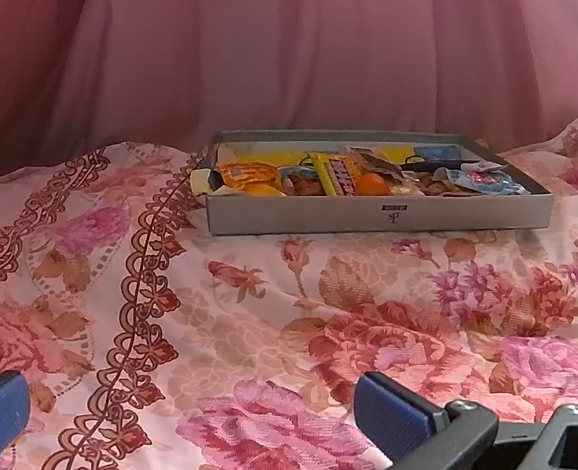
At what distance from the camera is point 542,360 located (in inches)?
14.79

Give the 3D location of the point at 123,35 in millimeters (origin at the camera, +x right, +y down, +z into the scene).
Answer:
(-219, -280, 637)

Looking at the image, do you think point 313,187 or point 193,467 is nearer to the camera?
point 193,467

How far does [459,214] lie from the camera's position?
1.512 ft

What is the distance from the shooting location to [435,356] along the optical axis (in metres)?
0.382

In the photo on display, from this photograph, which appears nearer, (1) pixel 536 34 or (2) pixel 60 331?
(2) pixel 60 331

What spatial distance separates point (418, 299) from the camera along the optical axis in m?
0.415

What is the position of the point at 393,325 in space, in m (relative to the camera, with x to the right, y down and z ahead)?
(0.087, 0.072, 0.405)

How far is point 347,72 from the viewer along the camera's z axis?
0.768 m

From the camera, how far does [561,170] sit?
1.996 ft

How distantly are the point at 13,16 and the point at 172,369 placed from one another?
1.659ft

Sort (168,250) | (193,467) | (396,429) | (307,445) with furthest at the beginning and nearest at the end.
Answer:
(168,250)
(307,445)
(193,467)
(396,429)

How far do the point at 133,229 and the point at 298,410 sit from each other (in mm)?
219

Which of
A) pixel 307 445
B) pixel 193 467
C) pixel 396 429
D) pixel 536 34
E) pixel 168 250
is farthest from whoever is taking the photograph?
pixel 536 34

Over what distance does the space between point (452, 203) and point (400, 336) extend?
0.139m

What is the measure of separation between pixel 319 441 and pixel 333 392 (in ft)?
0.158

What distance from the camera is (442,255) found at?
44.1 centimetres

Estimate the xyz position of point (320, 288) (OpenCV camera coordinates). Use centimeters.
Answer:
(2.6, 4.3, 41.3)

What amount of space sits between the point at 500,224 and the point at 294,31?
0.449 meters

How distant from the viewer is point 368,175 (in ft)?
1.516

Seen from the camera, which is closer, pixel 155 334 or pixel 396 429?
pixel 396 429

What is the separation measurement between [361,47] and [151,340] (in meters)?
0.575

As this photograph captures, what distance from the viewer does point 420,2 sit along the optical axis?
0.707 meters
